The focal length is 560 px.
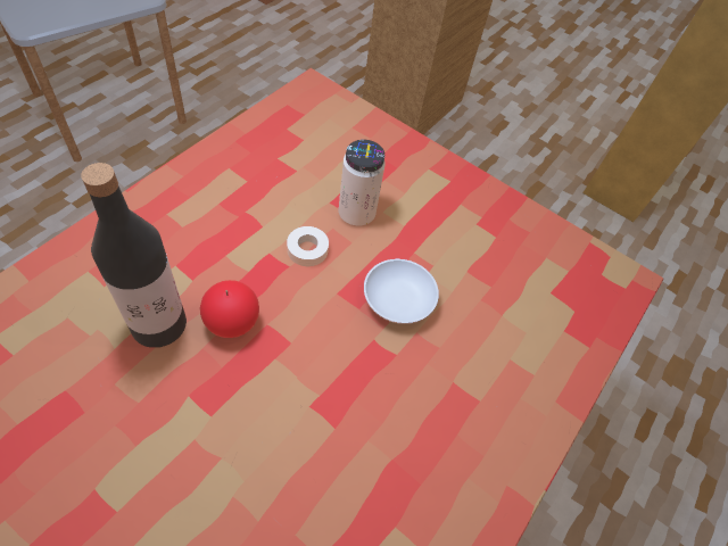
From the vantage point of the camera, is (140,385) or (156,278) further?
(140,385)

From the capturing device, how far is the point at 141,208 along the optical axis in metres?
0.902

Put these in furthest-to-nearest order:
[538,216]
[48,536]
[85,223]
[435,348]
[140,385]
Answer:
1. [538,216]
2. [85,223]
3. [435,348]
4. [140,385]
5. [48,536]

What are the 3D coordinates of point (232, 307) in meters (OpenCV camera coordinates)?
(-0.174, 0.046, 0.738)

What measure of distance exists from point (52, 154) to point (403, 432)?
1.702 meters

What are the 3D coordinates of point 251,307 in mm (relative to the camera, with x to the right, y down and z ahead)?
(-152, 47, 755)

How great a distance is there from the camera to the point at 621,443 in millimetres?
1519

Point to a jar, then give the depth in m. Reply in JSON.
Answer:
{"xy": [361, 182], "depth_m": 0.837}

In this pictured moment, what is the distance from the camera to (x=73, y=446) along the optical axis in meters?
0.687

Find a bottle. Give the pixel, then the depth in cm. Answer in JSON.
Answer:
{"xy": [133, 263], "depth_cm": 61.6}

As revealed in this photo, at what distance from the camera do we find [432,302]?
83.6cm

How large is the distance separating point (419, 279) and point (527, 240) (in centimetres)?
22.0

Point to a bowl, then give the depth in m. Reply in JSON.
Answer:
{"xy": [400, 291], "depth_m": 0.860}

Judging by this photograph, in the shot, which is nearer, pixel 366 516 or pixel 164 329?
pixel 366 516

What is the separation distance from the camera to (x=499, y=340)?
83.5cm

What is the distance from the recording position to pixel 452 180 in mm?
1012

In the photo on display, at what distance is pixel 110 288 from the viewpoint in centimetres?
65.7

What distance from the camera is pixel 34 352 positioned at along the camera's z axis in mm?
749

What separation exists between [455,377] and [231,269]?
0.372 meters

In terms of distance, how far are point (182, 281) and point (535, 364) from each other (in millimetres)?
536
